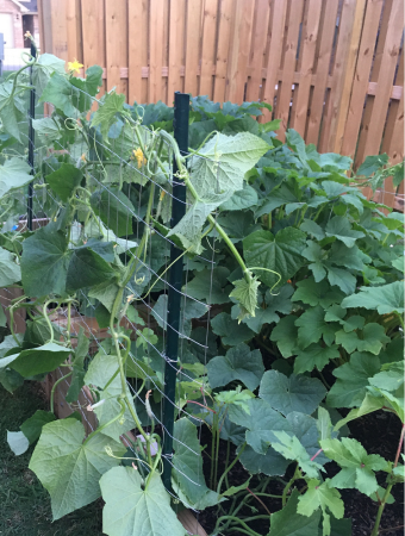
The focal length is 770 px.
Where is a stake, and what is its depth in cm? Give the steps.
Position in the image: (173, 285)
Opposite edges: (169, 488), (184, 95)
Span in pixels = √((184 - 169)² + (488 - 95)²) = 393 px
True span ≈ 78.4 cm
Distance = focal length × true span / span in pixels = 770 × 78.4 / 393 = 153.6 cm
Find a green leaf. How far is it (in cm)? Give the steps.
Position in the image: (72, 465)
Opposite edges: (64, 515), (76, 421)
Span in pixels = √((76 - 64)² + (515 - 421)²) = 95 px
True span ≈ 20.1 cm
Distance = focal length × true span / span in pixels = 770 × 20.1 / 95 = 162.9 cm
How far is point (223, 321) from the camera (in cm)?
213.7
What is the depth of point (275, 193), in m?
2.156
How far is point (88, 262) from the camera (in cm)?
159.2
